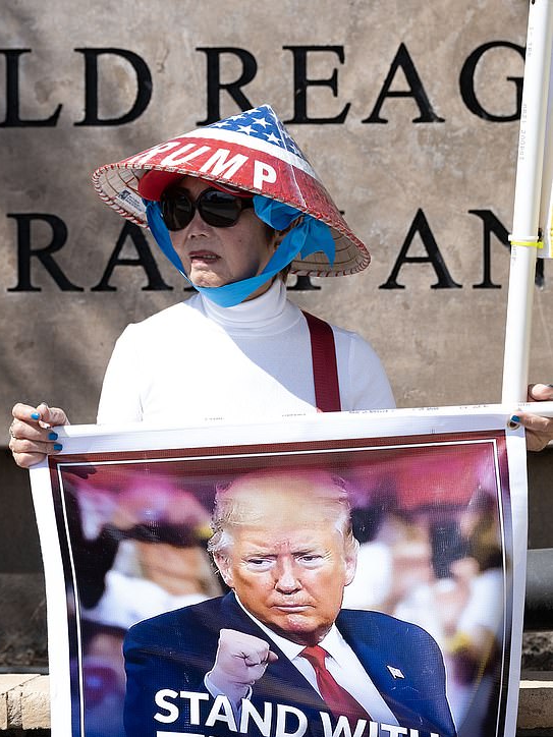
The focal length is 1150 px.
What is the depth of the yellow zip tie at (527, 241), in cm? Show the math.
Endpoints: (508, 240), (542, 243)
Actual span ≈ 6.8 cm
Span in the image = √((542 - 508)² + (243 - 240)²) = 34 px
Depth = focal length × actual span / span in the image = 1150 × 6.8 / 34 = 230.0 cm
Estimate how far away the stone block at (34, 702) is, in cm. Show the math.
Endpoints: (35, 676), (36, 729)
Actual span ≈ 13.6 cm
Span in the image = √((36 - 35)² + (729 - 676)²) = 53 px
Depth = focal length × actual span / span in the image = 1150 × 13.6 / 53 = 295.1 cm
